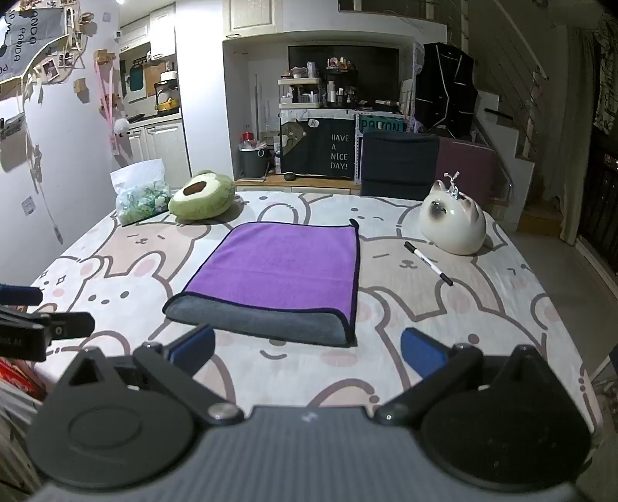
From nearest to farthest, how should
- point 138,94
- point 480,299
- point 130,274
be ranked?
1. point 480,299
2. point 130,274
3. point 138,94

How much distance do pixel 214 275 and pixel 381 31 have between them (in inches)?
79.37

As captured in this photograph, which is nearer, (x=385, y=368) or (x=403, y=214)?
(x=385, y=368)

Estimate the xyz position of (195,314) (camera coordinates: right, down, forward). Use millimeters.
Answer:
(-172, 79, 410)

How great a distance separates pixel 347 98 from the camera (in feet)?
6.341

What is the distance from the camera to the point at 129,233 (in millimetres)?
658

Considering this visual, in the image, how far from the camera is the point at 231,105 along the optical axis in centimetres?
204.9

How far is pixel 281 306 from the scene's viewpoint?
44.2 centimetres

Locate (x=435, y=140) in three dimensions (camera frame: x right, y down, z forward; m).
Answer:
(0.610, -0.587, 1.194)

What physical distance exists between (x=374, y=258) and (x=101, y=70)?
132.7 centimetres

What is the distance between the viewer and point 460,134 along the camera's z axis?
1.778 meters

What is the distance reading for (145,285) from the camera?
48.7 cm

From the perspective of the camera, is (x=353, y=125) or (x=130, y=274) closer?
(x=130, y=274)

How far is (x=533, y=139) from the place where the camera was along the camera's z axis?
1.708 meters

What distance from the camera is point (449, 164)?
5.667ft

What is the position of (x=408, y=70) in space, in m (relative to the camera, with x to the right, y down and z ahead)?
(0.769, -1.485, 1.753)

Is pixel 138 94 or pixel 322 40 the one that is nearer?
pixel 322 40

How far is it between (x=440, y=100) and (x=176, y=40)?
6.987 feet

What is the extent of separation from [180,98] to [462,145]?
7.348ft

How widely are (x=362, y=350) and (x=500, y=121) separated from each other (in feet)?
7.425

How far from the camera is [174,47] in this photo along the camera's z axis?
1702mm

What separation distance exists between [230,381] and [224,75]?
2.279m

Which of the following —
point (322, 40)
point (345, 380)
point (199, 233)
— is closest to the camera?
point (345, 380)
